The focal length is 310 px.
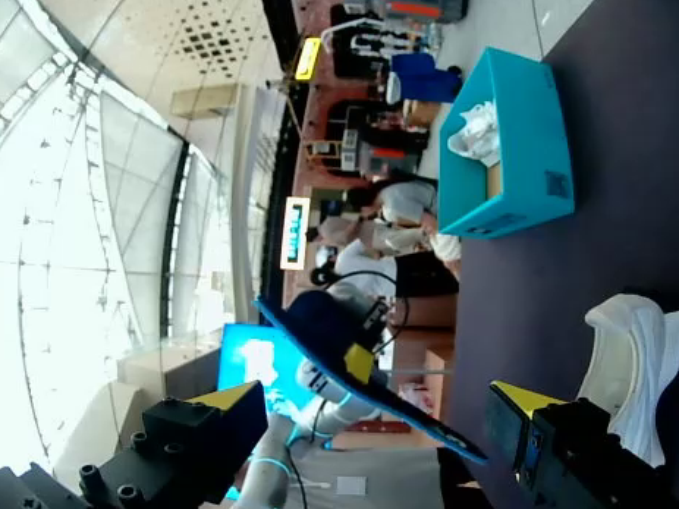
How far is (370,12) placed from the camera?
3549 millimetres

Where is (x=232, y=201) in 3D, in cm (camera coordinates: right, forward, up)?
(-225.0, 614.6, 111.2)

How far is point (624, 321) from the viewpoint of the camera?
0.183 meters

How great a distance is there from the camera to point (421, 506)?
2.333ft

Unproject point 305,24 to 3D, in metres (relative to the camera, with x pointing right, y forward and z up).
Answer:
(-0.874, 5.188, 4.861)

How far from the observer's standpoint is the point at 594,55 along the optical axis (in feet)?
0.906

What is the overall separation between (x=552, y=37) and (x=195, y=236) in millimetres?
6334

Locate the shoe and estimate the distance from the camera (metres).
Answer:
(637, 355), 0.165 metres

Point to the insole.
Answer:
(423, 421)

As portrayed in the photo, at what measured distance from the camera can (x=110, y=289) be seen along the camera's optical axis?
3.907m

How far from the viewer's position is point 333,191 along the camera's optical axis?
7.189 meters

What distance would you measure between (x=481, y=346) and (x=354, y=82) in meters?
7.033

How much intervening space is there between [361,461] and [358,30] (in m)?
5.684

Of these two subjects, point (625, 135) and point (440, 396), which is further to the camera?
point (440, 396)

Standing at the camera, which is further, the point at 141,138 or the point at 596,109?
the point at 141,138

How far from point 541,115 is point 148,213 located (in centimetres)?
580.6

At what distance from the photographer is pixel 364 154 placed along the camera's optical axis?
17.510 ft

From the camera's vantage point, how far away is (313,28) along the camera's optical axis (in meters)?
5.226

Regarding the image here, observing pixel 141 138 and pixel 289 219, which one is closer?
pixel 141 138
